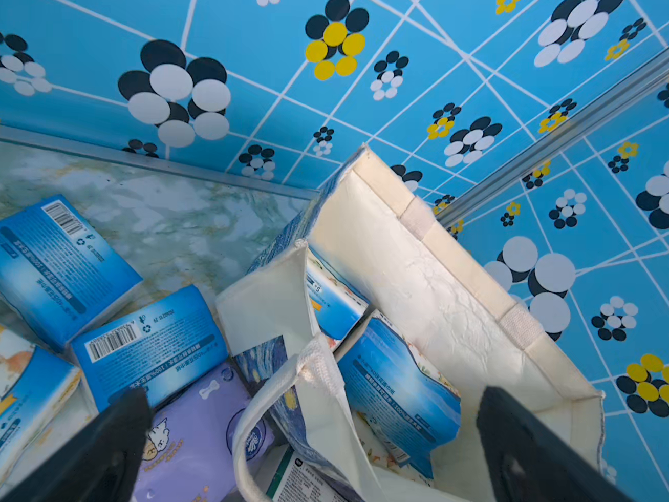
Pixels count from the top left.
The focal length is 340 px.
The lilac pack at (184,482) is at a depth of 32 centimetres.
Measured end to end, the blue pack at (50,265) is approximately 14 centimetres.
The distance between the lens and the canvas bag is 39 centimetres.
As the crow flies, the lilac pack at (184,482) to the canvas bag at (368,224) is 30 centimetres.
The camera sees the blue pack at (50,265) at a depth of 34 centimetres.
